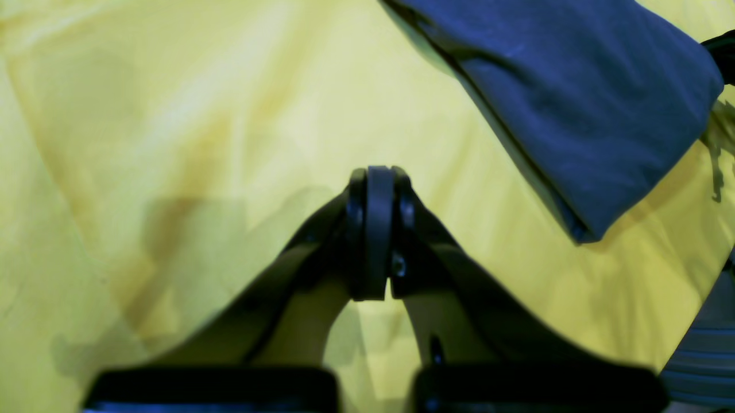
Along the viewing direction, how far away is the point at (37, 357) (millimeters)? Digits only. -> 131
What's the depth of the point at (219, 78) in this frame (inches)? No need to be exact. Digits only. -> 7
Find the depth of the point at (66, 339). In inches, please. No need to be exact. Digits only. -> 5
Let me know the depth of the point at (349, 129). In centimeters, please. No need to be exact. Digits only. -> 18
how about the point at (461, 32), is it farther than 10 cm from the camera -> yep
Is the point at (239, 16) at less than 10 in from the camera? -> yep
